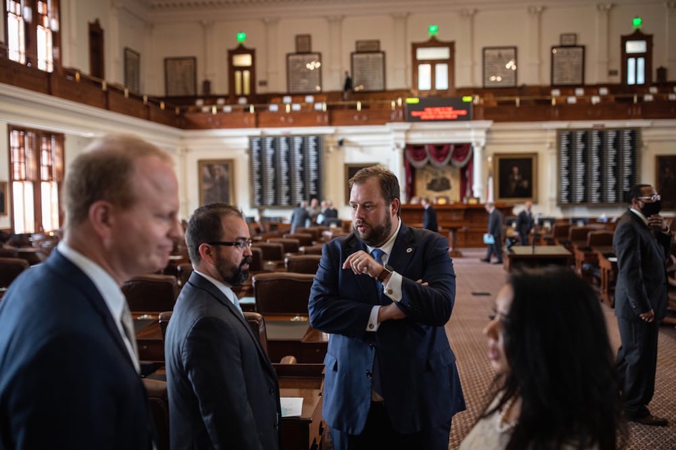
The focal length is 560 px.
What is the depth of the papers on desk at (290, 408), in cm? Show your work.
Edge pixels: (280, 407), (302, 407)
Actual size ≈ 10.1 cm
Apparent size = 302 - 280 = 22 px
Depth = focal length * actual size / apparent size = 560 * 10.1 / 22 = 257.1 cm
